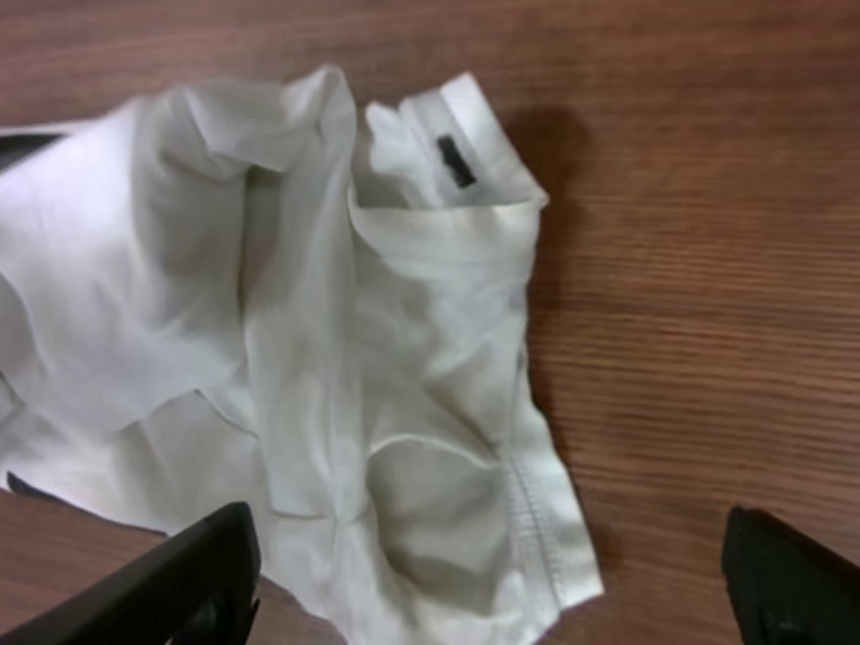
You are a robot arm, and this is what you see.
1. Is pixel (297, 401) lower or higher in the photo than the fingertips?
higher
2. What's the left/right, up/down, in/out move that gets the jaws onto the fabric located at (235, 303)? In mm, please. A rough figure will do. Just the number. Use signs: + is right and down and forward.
[-77, -7, 80]
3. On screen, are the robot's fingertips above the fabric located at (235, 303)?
no
